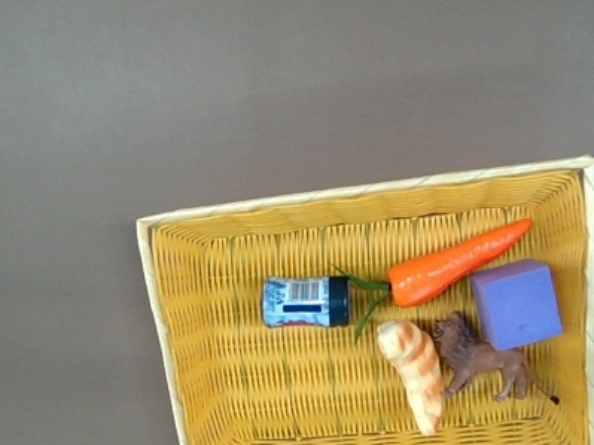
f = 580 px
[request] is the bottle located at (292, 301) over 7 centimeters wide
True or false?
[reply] False.
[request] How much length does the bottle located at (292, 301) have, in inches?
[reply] About 3.1 inches.
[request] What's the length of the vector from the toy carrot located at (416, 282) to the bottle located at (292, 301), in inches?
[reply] About 4.4 inches.
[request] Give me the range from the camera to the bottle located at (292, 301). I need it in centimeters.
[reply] About 51.8 centimeters.
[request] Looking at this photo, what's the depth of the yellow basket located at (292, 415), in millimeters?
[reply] About 591 millimeters.
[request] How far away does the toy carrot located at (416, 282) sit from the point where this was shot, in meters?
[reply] About 0.521 meters.
